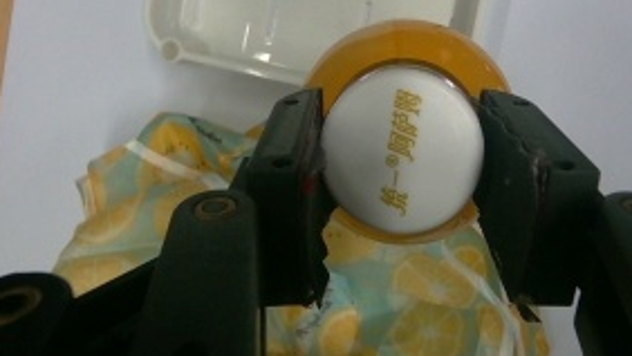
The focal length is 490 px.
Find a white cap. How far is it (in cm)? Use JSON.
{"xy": [404, 146], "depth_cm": 9.5}
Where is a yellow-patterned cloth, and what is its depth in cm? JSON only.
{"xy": [413, 321], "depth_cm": 31.0}
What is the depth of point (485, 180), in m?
0.097
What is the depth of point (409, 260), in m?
0.258
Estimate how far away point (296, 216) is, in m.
0.078
